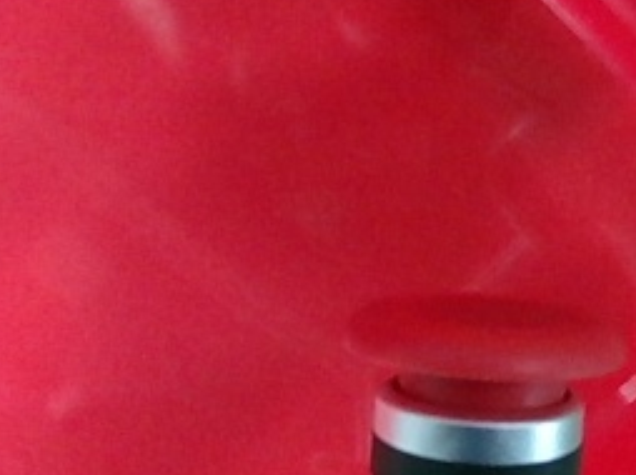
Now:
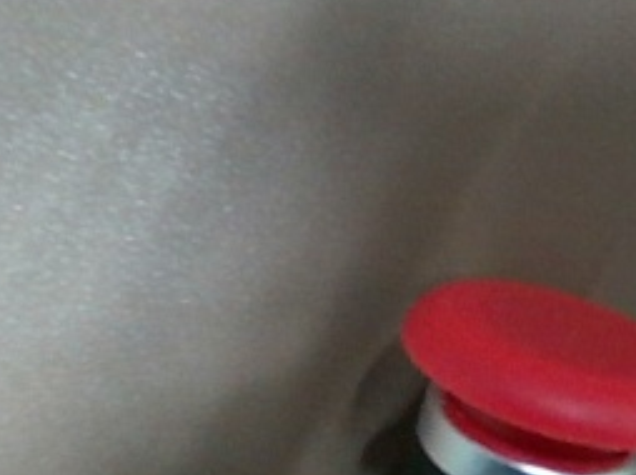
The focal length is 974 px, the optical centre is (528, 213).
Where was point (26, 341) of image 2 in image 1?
out of view
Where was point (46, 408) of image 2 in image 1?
out of view
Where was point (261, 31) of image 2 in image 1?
out of view
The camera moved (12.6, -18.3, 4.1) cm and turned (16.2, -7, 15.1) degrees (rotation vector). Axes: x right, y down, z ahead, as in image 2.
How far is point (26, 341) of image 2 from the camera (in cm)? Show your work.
Same point in image 1: out of view, so can't triangulate
Depth ~ 13.0 cm
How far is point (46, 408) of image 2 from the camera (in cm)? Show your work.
Same point in image 1: out of view, so can't triangulate
Depth ~ 13.3 cm
